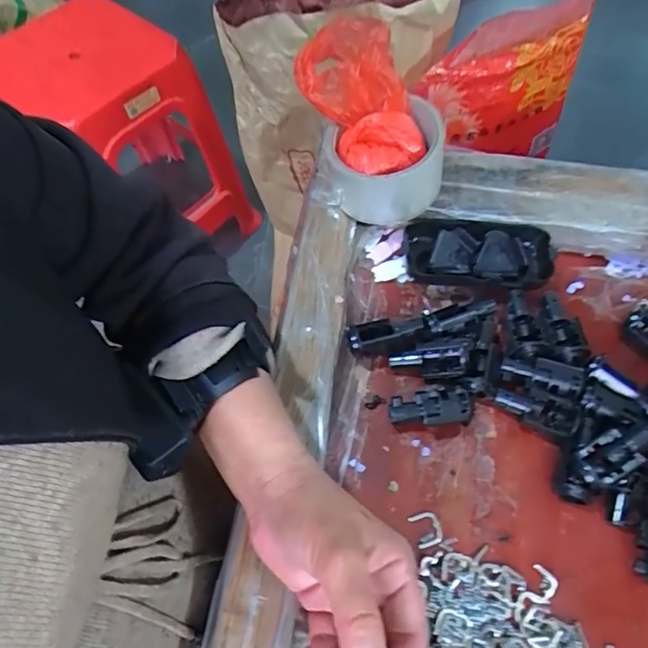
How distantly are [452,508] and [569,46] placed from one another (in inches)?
23.32

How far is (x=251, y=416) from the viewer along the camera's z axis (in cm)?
27.4

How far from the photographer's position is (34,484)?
17.5 cm

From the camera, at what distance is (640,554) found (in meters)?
0.301

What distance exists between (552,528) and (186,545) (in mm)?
225

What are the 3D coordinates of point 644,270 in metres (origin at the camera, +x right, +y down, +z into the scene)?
(0.254, -0.042, 0.394)

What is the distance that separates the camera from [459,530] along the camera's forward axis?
308 mm

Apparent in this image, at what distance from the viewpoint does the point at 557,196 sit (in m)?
0.388

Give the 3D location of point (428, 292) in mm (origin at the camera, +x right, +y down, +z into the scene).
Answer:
(81, -24, 384)

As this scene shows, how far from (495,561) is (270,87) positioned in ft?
2.207

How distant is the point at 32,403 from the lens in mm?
170

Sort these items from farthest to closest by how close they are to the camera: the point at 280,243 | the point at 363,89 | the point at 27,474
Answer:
the point at 280,243, the point at 363,89, the point at 27,474

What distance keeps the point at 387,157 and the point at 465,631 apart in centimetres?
30.5

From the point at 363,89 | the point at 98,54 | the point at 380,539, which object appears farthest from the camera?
the point at 98,54

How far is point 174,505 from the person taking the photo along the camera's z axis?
11.89 inches

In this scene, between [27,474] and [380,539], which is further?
[380,539]

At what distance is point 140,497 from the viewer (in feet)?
0.928

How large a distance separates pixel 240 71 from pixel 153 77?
253 mm

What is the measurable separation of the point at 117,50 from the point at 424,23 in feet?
2.020

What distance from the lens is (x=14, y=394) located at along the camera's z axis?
164mm

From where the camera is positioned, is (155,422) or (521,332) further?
(521,332)

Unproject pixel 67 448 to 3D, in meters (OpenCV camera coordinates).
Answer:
(-0.096, 0.046, 0.185)

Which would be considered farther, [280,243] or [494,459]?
[280,243]
